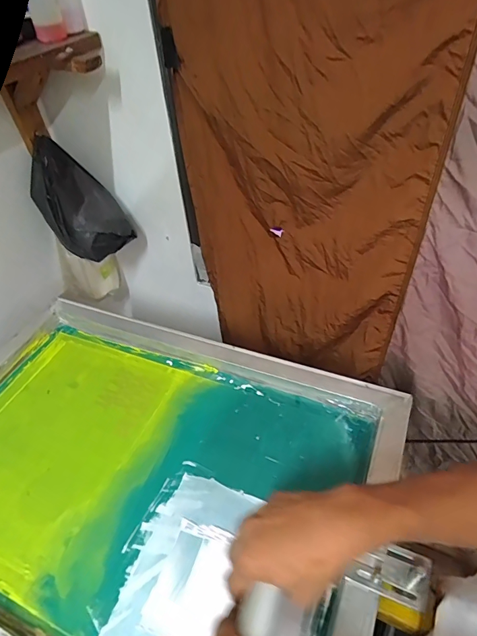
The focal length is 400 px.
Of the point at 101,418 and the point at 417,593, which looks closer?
the point at 417,593

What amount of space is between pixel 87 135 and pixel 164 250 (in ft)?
0.888

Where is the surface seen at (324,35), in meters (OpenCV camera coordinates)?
(0.100, -0.329, 0.471)

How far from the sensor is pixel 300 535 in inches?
12.35

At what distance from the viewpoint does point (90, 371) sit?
685 mm

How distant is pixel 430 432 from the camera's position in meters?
0.786

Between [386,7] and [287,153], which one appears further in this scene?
[287,153]

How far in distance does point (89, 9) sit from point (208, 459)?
692mm

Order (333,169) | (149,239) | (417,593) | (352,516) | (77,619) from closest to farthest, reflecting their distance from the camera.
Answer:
1. (352,516)
2. (417,593)
3. (77,619)
4. (333,169)
5. (149,239)

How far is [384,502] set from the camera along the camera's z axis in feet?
1.027

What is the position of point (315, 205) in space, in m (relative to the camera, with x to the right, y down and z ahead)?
(0.127, -0.186, 0.667)

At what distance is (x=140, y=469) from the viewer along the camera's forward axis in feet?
1.812

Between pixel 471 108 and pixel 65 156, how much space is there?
0.683 meters

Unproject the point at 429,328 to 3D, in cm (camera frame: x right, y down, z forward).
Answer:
(31.8, 1.7, 67.3)

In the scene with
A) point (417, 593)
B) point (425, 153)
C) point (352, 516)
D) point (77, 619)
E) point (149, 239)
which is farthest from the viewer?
point (149, 239)

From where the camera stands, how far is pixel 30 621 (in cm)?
44.0

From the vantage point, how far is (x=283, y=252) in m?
0.775

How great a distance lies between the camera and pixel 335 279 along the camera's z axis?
2.412 feet

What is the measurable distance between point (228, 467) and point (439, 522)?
11.62 inches

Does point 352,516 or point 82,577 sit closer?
point 352,516

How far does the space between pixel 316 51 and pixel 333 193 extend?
0.664 ft

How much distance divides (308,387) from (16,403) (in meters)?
0.468

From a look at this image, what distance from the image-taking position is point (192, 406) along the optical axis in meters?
0.617
